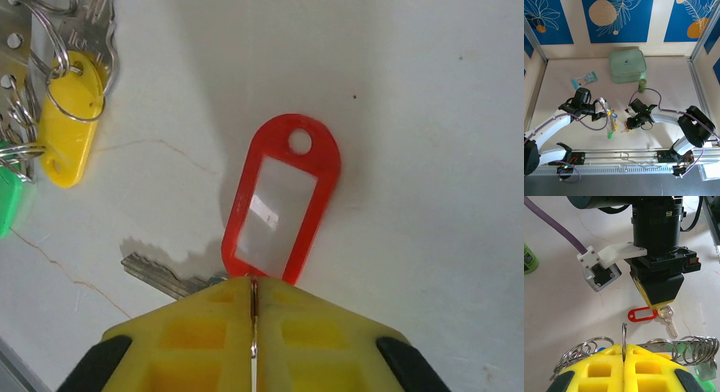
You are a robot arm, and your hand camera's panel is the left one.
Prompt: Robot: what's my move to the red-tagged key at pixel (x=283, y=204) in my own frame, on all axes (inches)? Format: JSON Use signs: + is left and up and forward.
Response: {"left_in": -0.3, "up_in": 0.8, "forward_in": 0.4}

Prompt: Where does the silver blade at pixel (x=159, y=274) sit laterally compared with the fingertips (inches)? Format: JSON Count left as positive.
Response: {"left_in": 1.2}

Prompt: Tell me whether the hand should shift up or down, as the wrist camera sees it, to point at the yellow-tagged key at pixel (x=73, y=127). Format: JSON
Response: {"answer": "up"}

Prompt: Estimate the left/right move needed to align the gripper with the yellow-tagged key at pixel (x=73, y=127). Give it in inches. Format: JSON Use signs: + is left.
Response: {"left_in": 2.2}

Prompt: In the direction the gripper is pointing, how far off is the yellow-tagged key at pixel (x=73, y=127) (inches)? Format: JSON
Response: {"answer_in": 1.5}

